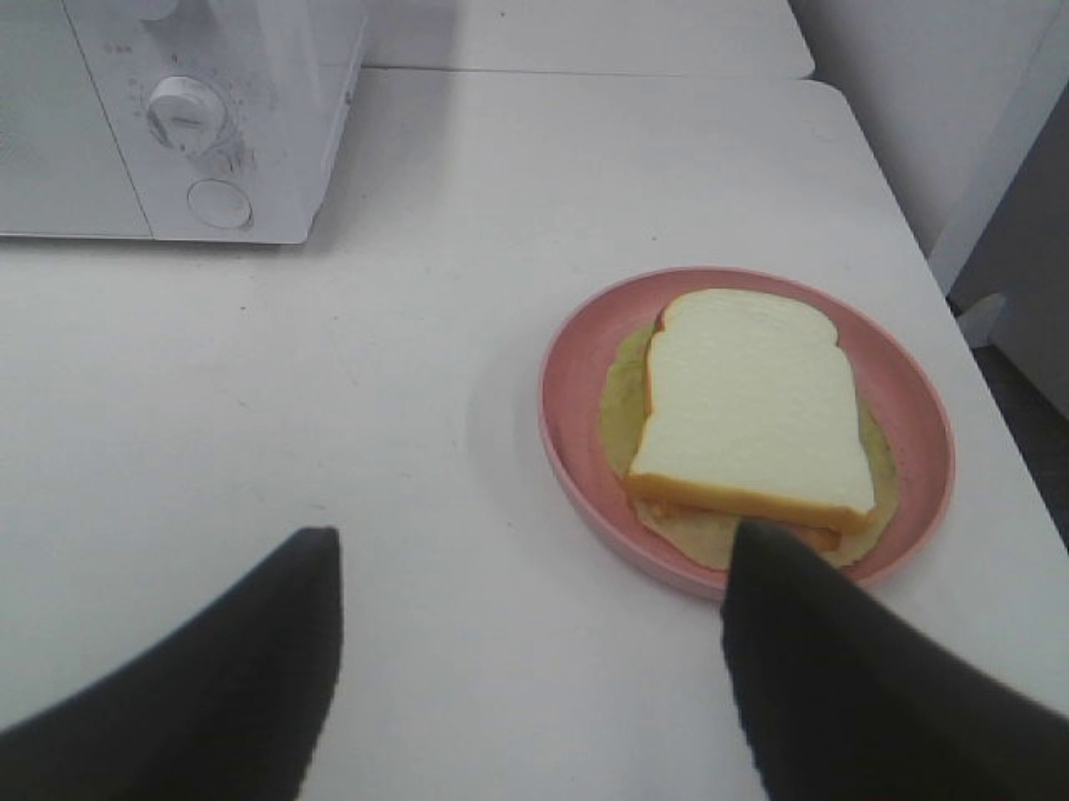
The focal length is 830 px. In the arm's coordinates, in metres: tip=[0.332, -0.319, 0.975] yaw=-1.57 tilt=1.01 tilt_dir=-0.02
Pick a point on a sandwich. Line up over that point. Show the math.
Sandwich: at (752, 403)
Where the gripper would land: below the picture
Gap right in the picture ≈ 0.117 m
Gap up in the picture ≈ 0.177 m
Picture right, in the arm's axes = (cos(yaw), sin(yaw)) = (cos(-1.57), sin(-1.57)) = (0.001, -1.000)
Picture up, in the arm's axes = (-sin(yaw), cos(yaw)) = (1.000, 0.001)
Move = gap right · picture right + gap up · picture up = 0.117 · (0.001, -1.000) + 0.177 · (1.000, 0.001) = (0.177, -0.117) m
New position = tip + move = (0.332, -0.319) + (0.177, -0.117) = (0.509, -0.436) m
Distance to move = √(0.177² + (-0.117)²) = 0.212 m
Lined up before moving (within 0.02 m)? 0.212 ≥ 0.02, so no
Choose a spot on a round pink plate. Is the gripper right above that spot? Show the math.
Round pink plate: at (568, 438)
Where the gripper would land: below the picture
Gap right in the picture ≈ 0.033 m
Gap up in the picture ≈ 0.181 m
Picture right, in the arm's axes = (cos(yaw), sin(yaw)) = (cos(-1.57), sin(-1.57)) = (0.001, -1.000)
Picture up, in the arm's axes = (-sin(yaw), cos(yaw)) = (1.000, 0.001)
Move = gap right · picture right + gap up · picture up = 0.033 · (0.001, -1.000) + 0.181 · (1.000, 0.001) = (0.181, -0.033) m
New position = tip + move = (0.332, -0.319) + (0.181, -0.033) = (0.513, -0.352) m
Distance to move = √(0.181² + (-0.033)²) = 0.184 m
Lined up (within 0.02 m)? 0.184 ≥ 0.02, so no
